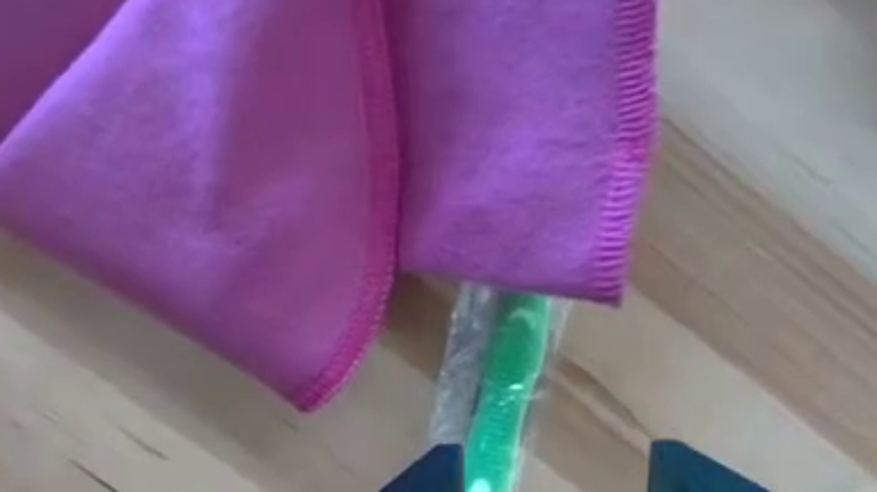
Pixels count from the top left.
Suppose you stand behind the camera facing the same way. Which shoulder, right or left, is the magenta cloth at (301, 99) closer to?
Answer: left
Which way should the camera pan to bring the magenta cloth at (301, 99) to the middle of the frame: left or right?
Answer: left
